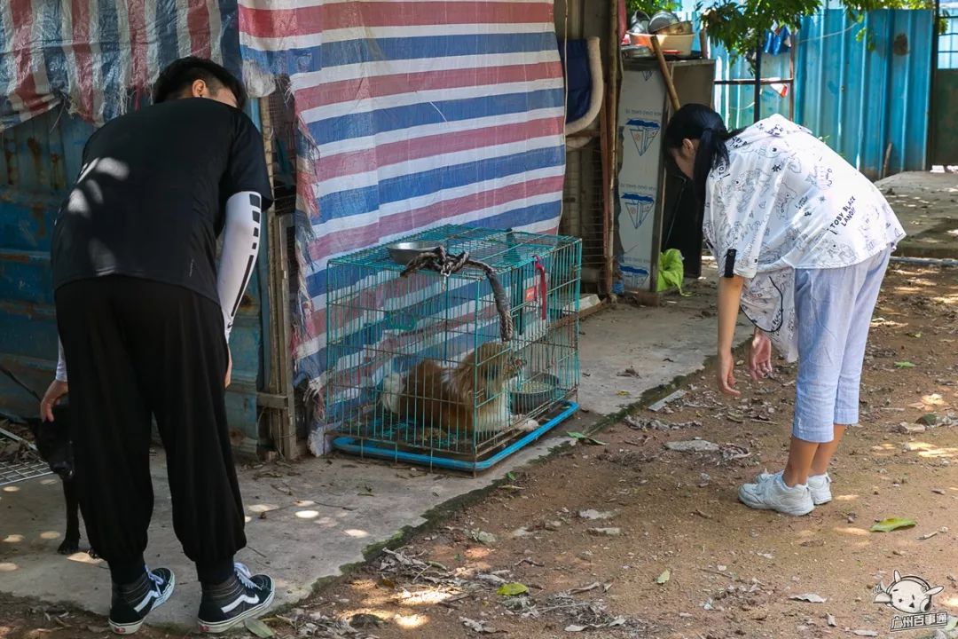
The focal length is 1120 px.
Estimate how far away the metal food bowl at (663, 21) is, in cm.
850.0
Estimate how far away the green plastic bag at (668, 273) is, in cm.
849.2
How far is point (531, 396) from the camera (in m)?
5.85
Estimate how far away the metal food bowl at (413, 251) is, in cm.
527.7
